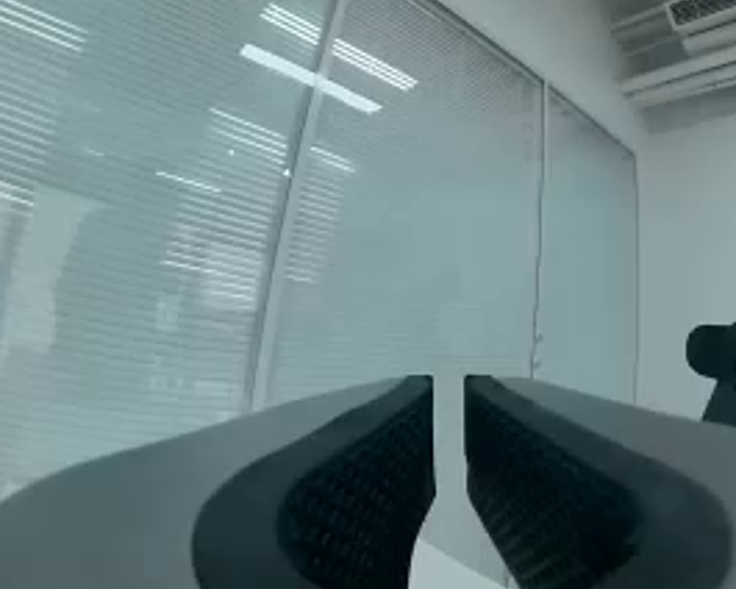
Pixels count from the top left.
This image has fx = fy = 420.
I'd like to know which is nearer the camera: the point at 637,18 or the point at 515,176.
=> The point at 515,176.
The point at 595,12 is how far from the point at 454,68?
=> 1.5 m.
Give me the direct distance from the point at 515,176 to the point at 637,18.
=> 1.7 m.
Where along the depth axis is the point at 454,68, counting from the camera?
=> 1.4 m.
